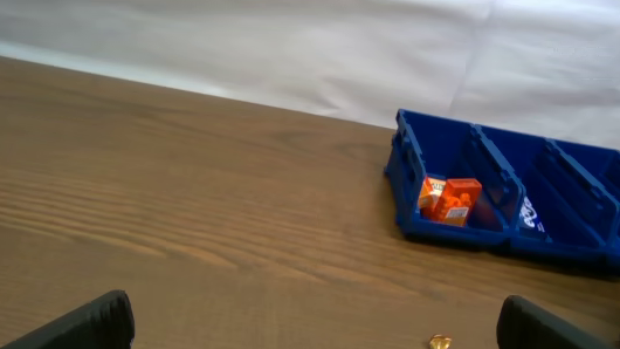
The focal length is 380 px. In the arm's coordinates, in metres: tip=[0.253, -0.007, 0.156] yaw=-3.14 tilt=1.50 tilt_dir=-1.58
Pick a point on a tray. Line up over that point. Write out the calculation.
Tray: pixel (550, 245)
Where the gripper would land: below the picture
Error right in the picture ≈ 0.255 m
Error up in the picture ≈ 0.241 m
Picture right, in the arm's axes = (cos(yaw), sin(yaw)) = (cos(-3.14), sin(-3.14)) = (-1.000, -0.002)
Picture up, in the arm's axes = (-sin(yaw), cos(yaw)) = (0.002, -1.000)
Move = error right * picture right + error up * picture up = 0.255 * (-1.000, -0.002) + 0.241 * (0.002, -1.000) = (-0.255, -0.242) m
Goal = tip + move = (0.253, -0.007) + (-0.255, -0.242) = (-0.002, -0.249) m
Distance to move = sqrt((-0.255)^2 + (-0.242)^2) = 0.352 m
Lined up to begin with (within 0.02 m)? 0.352 >= 0.02, so no
